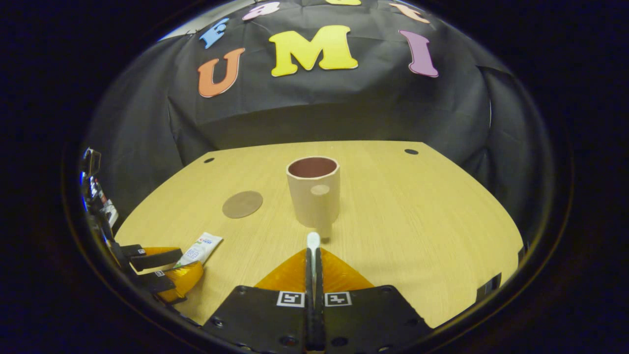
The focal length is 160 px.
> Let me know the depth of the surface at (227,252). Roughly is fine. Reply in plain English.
I'd say 20 centimeters.
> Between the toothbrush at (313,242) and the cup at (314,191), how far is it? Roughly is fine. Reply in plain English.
~6 centimeters
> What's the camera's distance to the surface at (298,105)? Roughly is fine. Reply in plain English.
56 centimeters, roughly.
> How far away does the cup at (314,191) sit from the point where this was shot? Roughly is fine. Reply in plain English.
That's 17 centimeters.
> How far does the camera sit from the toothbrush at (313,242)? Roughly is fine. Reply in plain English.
Somewhere near 14 centimeters.
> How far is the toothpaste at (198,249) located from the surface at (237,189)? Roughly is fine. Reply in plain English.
Best guess: 22 centimeters.
